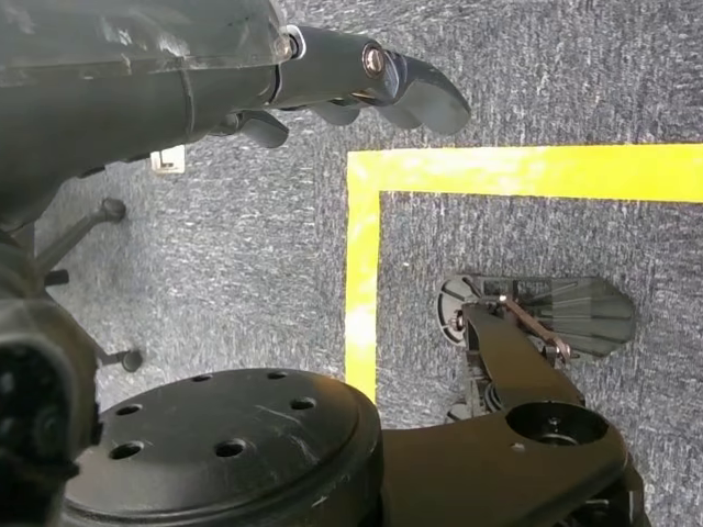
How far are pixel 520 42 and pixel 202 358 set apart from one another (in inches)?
32.10

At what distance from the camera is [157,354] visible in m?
1.084

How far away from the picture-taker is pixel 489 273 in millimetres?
594

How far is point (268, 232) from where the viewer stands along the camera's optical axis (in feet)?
2.690

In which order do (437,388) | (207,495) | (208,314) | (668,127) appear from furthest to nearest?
(208,314) → (437,388) → (668,127) → (207,495)

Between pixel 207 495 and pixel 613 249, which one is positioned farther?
pixel 613 249

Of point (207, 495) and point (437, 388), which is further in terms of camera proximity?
point (437, 388)

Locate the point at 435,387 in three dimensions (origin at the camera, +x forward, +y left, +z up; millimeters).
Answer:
(675, -119, -176)

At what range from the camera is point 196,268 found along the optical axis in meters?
0.957

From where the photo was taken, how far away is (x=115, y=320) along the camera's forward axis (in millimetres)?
1157

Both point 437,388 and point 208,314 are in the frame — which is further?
point 208,314

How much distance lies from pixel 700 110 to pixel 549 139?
0.451 feet

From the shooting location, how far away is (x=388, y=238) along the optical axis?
0.677 m

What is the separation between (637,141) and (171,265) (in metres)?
0.858

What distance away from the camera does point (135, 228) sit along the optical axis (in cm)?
105.3

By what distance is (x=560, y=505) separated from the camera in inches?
6.59

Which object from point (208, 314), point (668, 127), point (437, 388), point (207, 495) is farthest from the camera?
point (208, 314)

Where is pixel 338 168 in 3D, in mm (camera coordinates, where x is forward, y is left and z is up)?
(711, 19, 143)

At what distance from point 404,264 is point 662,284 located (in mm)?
306

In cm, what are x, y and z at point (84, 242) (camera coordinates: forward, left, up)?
(117.7, 67.1, 5.4)

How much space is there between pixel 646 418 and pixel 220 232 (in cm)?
72.3

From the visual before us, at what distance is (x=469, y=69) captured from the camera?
1.872 feet

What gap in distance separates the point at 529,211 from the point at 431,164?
0.464 ft
